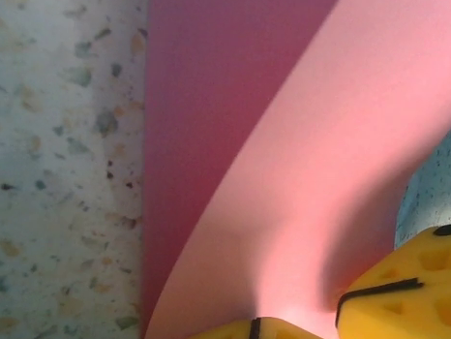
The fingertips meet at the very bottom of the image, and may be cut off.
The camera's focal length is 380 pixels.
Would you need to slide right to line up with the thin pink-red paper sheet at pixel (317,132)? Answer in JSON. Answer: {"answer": true}
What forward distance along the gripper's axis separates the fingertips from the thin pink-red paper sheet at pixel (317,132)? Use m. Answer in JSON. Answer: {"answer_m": 0.009}
